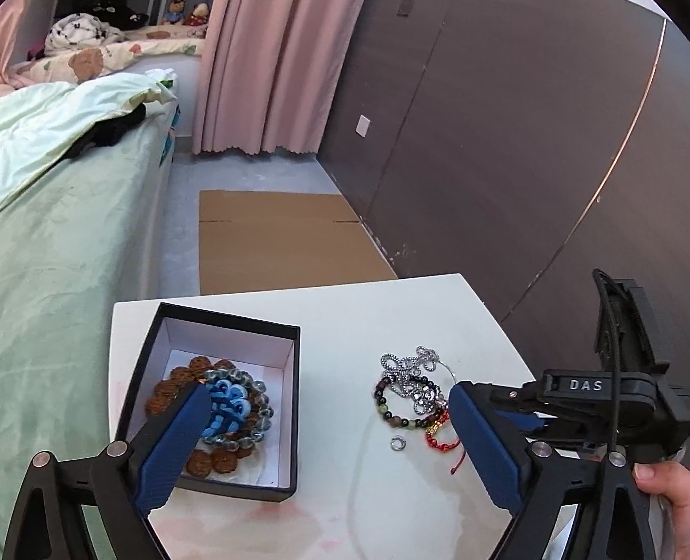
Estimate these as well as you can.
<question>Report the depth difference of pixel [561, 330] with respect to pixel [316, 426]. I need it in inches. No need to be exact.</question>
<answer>14in</answer>
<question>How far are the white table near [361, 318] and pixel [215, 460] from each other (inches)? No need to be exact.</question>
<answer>8in</answer>
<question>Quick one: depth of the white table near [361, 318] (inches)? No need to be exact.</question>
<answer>13in</answer>
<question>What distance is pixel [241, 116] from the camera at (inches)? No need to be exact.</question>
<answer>52in</answer>
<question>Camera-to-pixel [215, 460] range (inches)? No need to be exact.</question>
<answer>6in</answer>
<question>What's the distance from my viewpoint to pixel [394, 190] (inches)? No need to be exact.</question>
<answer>44in</answer>
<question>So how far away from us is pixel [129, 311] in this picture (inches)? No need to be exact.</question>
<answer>9in</answer>
